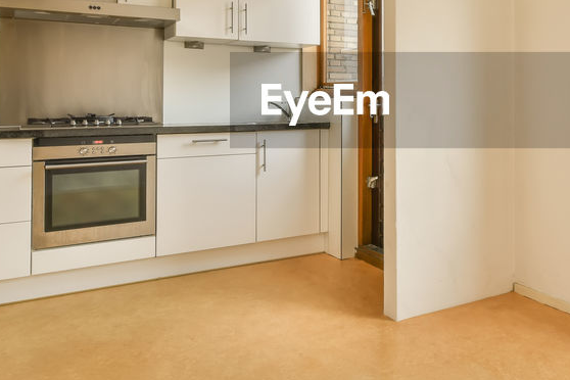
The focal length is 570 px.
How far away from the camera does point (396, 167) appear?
2.96m

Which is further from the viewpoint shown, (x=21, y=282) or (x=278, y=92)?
(x=278, y=92)

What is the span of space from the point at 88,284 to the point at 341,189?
1.67 metres

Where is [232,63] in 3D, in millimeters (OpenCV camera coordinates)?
(-367, -958, 4442)

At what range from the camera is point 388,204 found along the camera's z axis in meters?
3.02

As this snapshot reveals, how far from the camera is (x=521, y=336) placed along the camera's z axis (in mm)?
2732

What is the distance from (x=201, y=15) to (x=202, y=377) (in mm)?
2359

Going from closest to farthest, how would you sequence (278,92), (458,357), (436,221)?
(458,357), (436,221), (278,92)

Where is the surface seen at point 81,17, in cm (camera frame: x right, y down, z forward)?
(-122, -110, 387)

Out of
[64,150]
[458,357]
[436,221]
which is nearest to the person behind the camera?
[458,357]

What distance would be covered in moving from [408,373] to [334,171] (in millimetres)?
2025

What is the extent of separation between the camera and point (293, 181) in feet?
14.0

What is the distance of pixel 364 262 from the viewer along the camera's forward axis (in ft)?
13.9

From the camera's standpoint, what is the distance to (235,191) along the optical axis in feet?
13.4

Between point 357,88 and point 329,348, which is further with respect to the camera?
point 357,88

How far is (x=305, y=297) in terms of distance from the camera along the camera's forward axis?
354 cm

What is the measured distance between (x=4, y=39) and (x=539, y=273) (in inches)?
139

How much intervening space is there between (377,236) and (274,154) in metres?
0.95

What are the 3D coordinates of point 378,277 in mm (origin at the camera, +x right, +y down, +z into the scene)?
(635, 564, 3862)

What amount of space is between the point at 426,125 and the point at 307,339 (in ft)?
3.97

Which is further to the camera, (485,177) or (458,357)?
(485,177)

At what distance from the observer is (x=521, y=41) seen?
3.07 m

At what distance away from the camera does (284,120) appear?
181 inches
